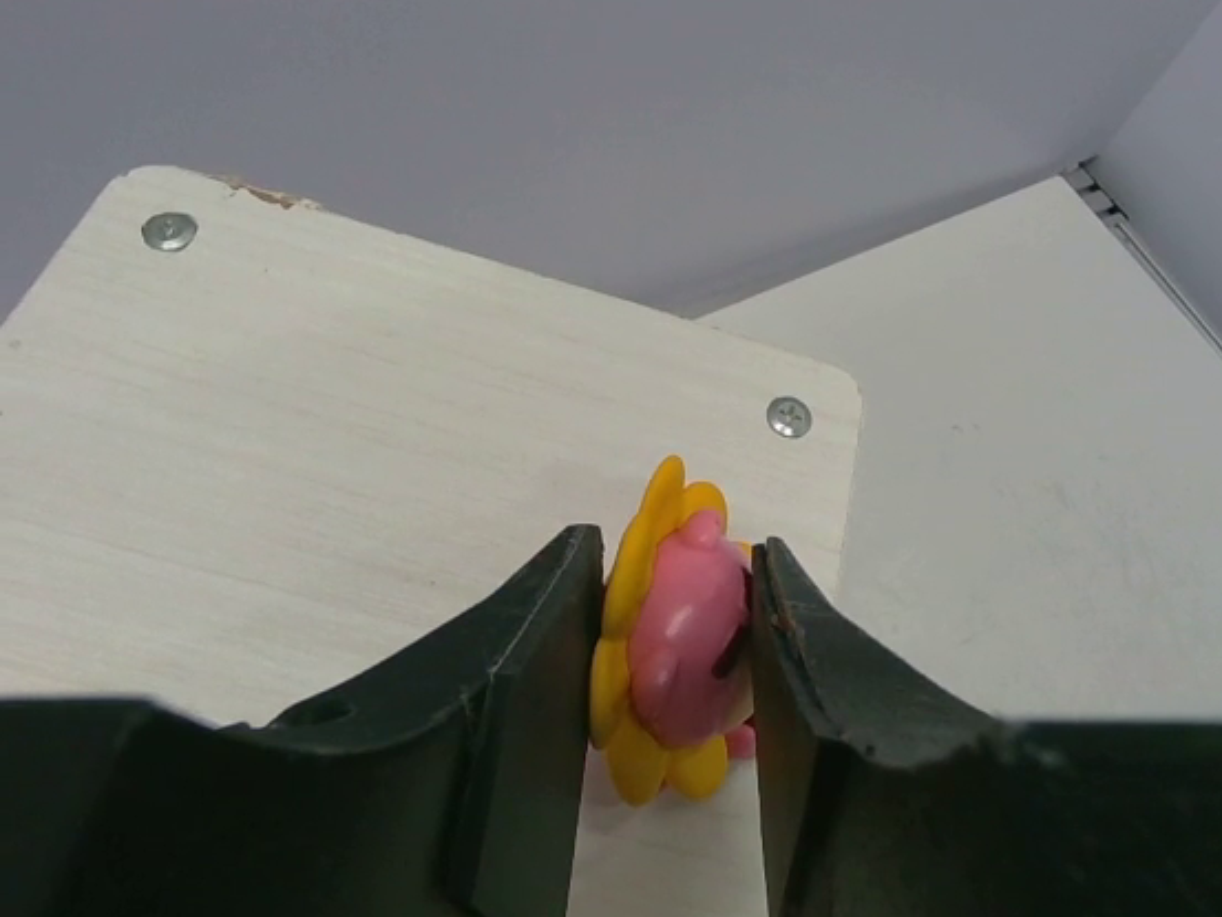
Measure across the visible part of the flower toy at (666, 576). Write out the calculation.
True size: about 5.7 cm
Opposite edges: (662, 463), (674, 787)
Size in the image = sqrt((674 - 662)^2 + (787 - 463)^2) = 324 px
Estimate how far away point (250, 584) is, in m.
0.18
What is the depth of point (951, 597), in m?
0.60
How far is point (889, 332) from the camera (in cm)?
69.2
